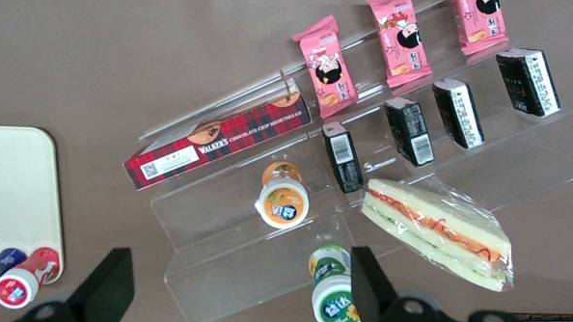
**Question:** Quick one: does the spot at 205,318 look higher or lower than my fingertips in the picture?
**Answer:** lower

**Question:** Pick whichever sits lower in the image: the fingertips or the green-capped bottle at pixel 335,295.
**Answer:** the green-capped bottle at pixel 335,295

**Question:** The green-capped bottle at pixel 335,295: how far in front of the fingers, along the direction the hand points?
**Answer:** 18.9 centimeters

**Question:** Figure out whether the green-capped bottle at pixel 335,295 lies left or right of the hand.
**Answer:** right

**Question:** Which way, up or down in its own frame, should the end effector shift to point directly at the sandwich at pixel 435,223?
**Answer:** down

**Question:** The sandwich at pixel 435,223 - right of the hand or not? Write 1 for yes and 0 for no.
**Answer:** 1

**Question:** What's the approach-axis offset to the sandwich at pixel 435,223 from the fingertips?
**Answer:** 20.3 centimeters

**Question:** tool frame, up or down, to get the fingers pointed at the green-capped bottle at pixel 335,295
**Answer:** down

